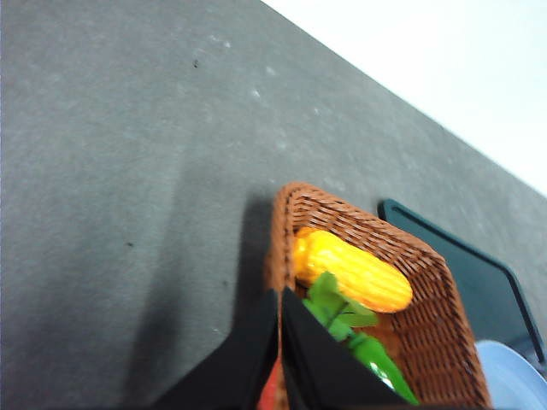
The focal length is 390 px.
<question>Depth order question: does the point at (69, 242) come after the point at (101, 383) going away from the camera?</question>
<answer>Yes.</answer>
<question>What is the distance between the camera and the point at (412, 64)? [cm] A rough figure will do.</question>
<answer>75 cm.</answer>
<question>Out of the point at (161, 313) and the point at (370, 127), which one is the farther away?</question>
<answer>The point at (370, 127).</answer>
